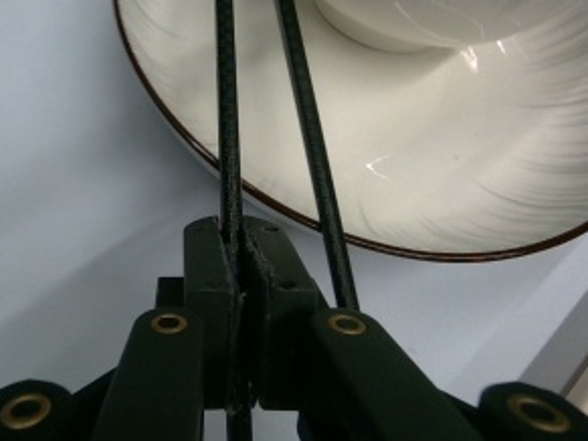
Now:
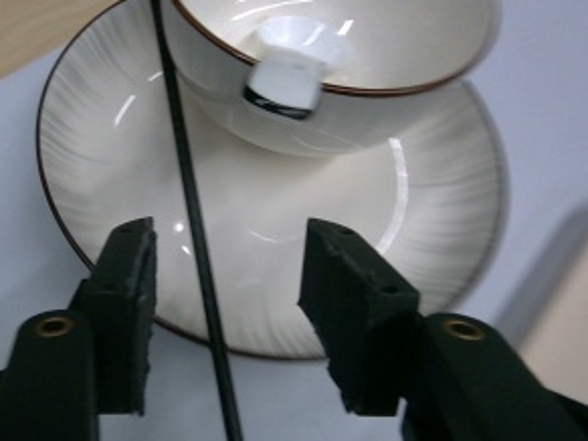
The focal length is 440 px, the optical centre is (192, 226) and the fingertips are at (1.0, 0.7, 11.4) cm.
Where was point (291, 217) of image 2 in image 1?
[388, 128]
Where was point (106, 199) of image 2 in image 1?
[184, 73]
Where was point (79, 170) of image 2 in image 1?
[153, 38]
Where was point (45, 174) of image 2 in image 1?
[124, 24]
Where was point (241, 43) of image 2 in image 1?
out of view
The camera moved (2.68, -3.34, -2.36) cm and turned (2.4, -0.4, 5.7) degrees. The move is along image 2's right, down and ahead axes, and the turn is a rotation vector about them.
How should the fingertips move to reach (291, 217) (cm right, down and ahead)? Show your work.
Same point in image 1: (388, 128)
Lens distortion: small
Without the rotation = (388, 128) rotated by (-2.4, 0.4, -5.7) degrees = (380, 128)
Shift in x = 380 - 291 = 89 px
Pixels from centre = 380 - 192 = 188 px
Depth = (focal length * move right - pixels from centre * move ahead) / shift = (440 * 2.68 - 188 * (-2.36)) / 89 = (1179.2 - (-443.68)) / 89 = 1622.88 / 89 = 18.2 cm
Right of the camera = (x - centre x) * depth / focal length = (291 - 192) * 18.2 / 440 = 4.1 cm
Down from the camera = (y - centre y) * depth / focal length = (217 - 226) * 18.2 / 440 = -0.4 cm
Offset = (right, down, depth) - fingertips = (4.1, -0.4, 18.2) - (1.0, 0.7, 11.4) = (3.1, -1.1, 6.8) cm
Would the fingertips close on that exact spot? no
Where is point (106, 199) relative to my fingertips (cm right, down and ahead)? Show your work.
Same point in image 1: (184, 73)
Lens distortion: small
Without the rotation = (184, 73) rotated by (-2.4, 0.4, -5.7) degrees = (173, 95)
Shift in y = 95 - 199 = -104 px
Pixels from centre = 95 - 226 = -131 px
Depth = (focal length * move down - pixels from centre * move ahead) / shift = (440 * (-3.34) - (-131) * (-2.36)) / (-104) = (-1469.6 - 309.16) / (-104) = -1778.76 / (-104) = 17.1 cm
Right of the camera = (x - centre x) * depth / focal length = (106 - 192) * 17.1 / 440 = -3.3 cm
Down from the camera = (y - centre y) * depth / focal length = (199 - 226) * 17.1 / 440 = -1.0 cm
Offset = (right, down, depth) - fingertips = (-3.3, -1.0, 17.1) - (1.0, 0.7, 11.4) = (-4.3, -1.7, 5.7) cm
Would the fingertips close on that exact spot? no
